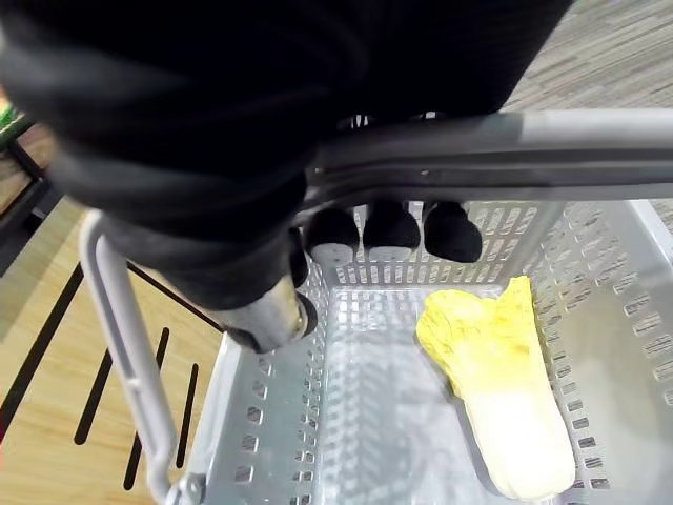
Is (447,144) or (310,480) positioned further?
(310,480)

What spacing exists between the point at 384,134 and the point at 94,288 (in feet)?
0.281

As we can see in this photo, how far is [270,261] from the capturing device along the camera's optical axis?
0.070m

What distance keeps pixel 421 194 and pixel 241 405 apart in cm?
16.3

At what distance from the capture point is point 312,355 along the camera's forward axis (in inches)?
12.68

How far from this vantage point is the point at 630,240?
198 mm

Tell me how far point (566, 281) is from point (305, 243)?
10.07 inches

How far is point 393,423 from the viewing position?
1.017 feet

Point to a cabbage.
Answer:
(500,384)

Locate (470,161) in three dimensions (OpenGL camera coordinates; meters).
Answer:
(0.035, 0.025, -0.078)

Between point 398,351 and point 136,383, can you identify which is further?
point 398,351

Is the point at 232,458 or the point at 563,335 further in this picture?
the point at 563,335

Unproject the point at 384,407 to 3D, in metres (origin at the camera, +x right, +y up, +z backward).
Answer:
(0.057, -0.144, -0.319)

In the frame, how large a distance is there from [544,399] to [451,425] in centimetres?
8.8

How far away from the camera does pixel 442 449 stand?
0.952 feet

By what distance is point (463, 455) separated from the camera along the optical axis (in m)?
0.284

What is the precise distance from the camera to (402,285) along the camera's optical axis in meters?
0.380

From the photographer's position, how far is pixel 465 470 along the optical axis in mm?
277
